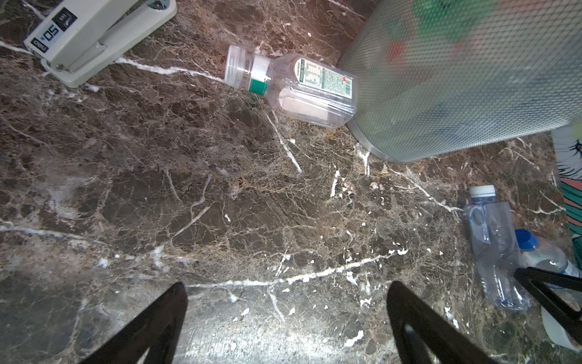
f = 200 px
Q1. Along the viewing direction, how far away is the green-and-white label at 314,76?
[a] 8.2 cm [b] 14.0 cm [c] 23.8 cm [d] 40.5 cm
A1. c

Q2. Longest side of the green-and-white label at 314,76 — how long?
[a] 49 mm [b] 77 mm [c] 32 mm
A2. b

